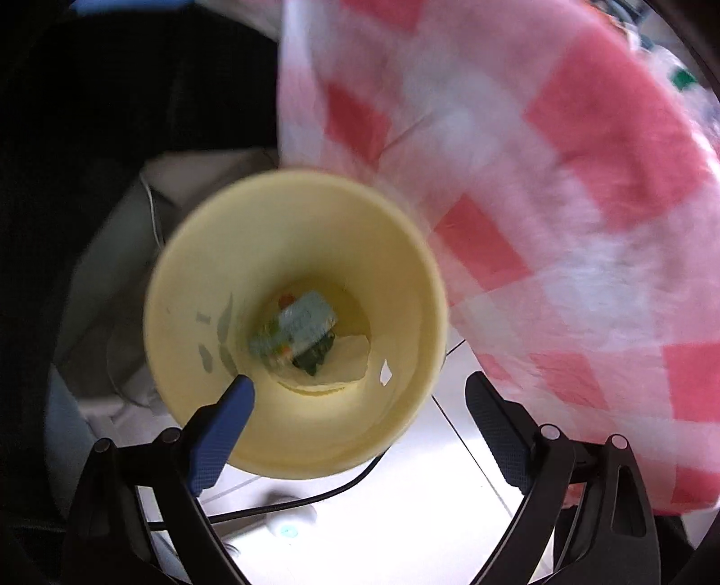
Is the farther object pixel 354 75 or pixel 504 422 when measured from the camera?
pixel 354 75

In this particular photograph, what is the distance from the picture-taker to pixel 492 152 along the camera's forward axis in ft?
0.290

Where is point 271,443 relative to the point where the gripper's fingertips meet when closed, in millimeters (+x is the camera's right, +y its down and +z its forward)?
(-61, 60, 35)

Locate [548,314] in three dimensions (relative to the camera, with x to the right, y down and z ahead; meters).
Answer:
(0.097, 0.007, 0.119)

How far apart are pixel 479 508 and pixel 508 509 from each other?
0.079m

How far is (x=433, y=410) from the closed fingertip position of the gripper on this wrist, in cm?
31.8

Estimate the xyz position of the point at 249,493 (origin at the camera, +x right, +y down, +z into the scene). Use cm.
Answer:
(-18.0, 31.2, 34.4)

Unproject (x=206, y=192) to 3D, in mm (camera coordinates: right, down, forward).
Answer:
(-283, -202, 427)

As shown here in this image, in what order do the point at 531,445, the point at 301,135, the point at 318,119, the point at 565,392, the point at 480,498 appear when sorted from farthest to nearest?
the point at 480,498
the point at 301,135
the point at 318,119
the point at 565,392
the point at 531,445

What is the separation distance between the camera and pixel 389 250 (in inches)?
7.53

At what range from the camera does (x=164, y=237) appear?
40.6cm

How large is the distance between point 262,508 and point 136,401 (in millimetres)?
278

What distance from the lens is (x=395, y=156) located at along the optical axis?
14.5 cm

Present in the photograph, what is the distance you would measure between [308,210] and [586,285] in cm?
19.0

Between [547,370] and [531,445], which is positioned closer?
[531,445]

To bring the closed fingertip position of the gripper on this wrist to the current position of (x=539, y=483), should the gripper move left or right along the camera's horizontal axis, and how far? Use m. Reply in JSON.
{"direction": "right", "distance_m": 0.042}

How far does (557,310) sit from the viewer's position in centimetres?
11.1

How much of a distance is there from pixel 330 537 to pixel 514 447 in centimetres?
46.0

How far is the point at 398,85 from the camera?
0.324 feet

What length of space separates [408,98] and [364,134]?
0.054 metres

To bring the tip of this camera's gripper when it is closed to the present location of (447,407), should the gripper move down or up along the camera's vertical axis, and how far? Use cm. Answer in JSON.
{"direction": "down", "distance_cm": 12.9}

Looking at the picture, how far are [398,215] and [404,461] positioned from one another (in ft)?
1.224

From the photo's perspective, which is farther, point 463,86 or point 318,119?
point 318,119

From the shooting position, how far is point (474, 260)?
5.99 inches

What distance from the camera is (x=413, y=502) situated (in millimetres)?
369

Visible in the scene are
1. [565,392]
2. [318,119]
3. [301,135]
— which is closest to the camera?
[565,392]

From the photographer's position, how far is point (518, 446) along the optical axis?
2.53 inches
